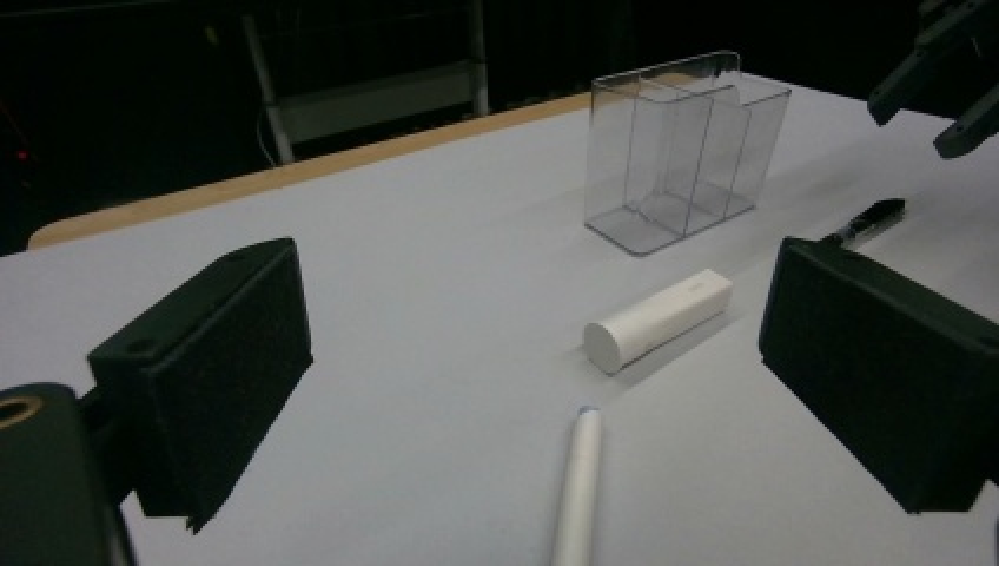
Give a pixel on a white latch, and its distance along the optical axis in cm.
I can't spot any white latch.
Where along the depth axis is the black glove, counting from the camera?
This image doesn't seem to have a black glove in it.
The white block less wide than 6 cm?
Yes
Where in the image can you see a black pen?
(865, 220)
Where in the image do you see the white pen, and how far from the camera (in cm)?
(578, 496), 19 cm
